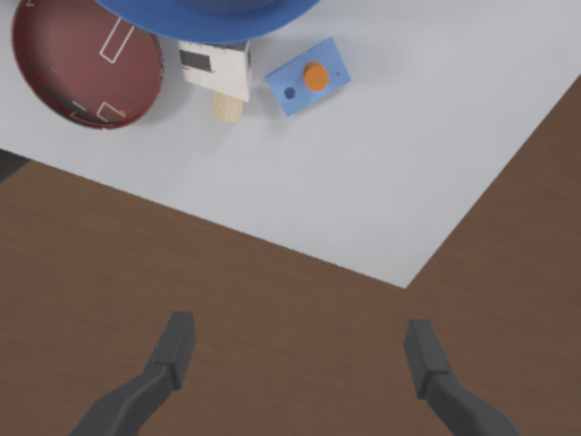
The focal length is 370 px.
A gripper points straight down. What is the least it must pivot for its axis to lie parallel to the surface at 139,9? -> 5°
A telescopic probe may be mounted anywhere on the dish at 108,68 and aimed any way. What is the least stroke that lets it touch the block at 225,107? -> 2.3 inches
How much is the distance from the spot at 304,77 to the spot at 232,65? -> 3.4 inches
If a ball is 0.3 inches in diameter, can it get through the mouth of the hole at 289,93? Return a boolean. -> True
